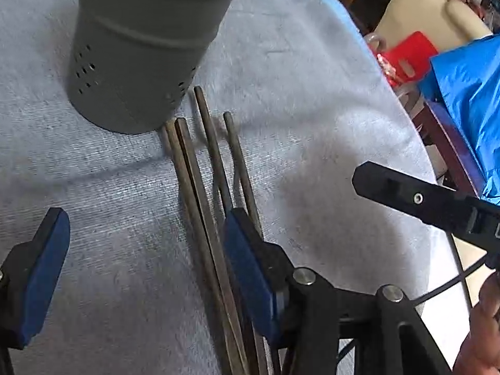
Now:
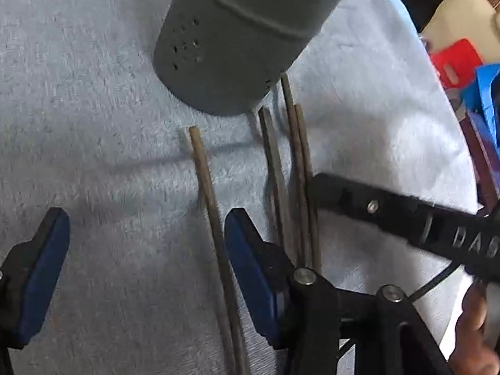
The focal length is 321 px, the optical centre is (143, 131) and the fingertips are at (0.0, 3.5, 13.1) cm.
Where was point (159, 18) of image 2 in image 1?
[70, 48]
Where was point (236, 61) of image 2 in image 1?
[131, 79]
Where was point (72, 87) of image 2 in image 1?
out of view
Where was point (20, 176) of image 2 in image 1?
out of view
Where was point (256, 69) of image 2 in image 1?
[153, 86]
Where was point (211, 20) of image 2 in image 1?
[103, 45]
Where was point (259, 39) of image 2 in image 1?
[150, 57]
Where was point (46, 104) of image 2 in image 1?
out of view
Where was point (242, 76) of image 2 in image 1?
[141, 94]
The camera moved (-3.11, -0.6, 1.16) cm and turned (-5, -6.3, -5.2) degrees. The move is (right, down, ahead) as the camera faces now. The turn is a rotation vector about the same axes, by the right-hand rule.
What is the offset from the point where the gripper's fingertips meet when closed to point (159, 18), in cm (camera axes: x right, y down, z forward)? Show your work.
Same point in image 1: (70, 48)
Lens distortion: too large to triangulate
Depth ~ 22.8 cm
Right of the camera ~ 1.2 cm
Down from the camera ~ -8.5 cm
From the fingertips = (right, down, depth) - fingertips = (1.2, -8.5, 22.8) - (0.0, 3.5, 13.1) = (1.2, -12.0, 9.7) cm
Between the fingers? no
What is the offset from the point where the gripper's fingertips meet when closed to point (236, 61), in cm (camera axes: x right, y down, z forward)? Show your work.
Same point in image 1: (131, 79)
Lens distortion: too large to triangulate
Depth ~ 15.3 cm
Right of the camera ~ 4.6 cm
Down from the camera ~ -3.5 cm
From the fingertips = (right, down, depth) - fingertips = (4.6, -3.5, 15.3) - (0.0, 3.5, 13.1) = (4.6, -7.0, 2.2) cm
Between the fingers? no
